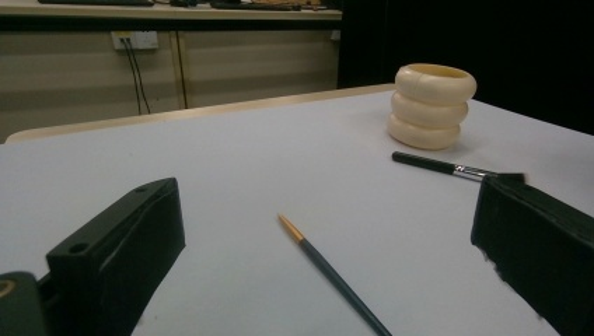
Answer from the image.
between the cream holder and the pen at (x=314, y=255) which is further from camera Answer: That's the cream holder.
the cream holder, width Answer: Maybe 3.9 inches.
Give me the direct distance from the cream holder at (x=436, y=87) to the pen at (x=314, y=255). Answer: Roughly 10.6 inches.
